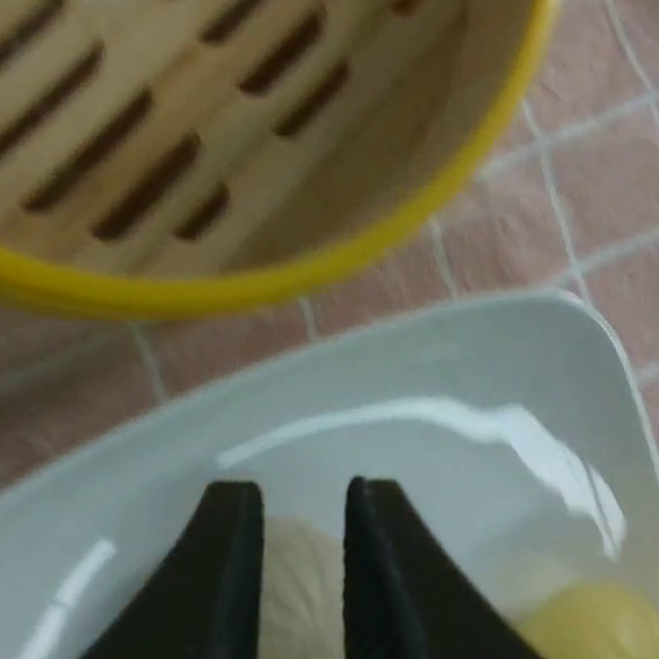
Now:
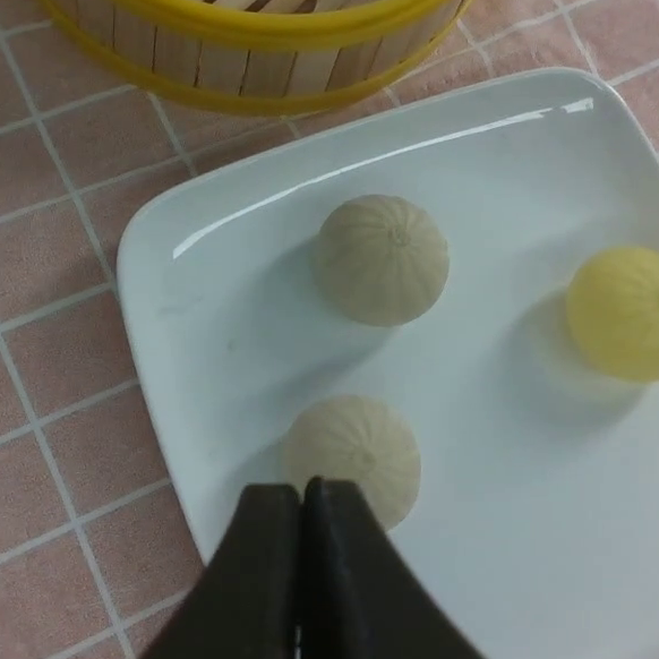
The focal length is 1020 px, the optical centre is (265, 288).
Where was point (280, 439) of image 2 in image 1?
out of view
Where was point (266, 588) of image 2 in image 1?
on the gripper
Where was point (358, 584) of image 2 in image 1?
on the gripper
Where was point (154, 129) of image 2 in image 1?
out of view
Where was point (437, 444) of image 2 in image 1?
out of view
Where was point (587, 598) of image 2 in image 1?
out of view
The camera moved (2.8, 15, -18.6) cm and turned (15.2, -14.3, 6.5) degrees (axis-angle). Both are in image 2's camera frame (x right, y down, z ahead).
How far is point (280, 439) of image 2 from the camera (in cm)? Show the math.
Same point in image 1: out of view, so can't triangulate
Depth by eye ≈ 39.5 cm
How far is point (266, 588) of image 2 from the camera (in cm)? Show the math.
Same point in image 1: it moves with the camera, so can't triangulate
Depth by eye ≈ 8.9 cm
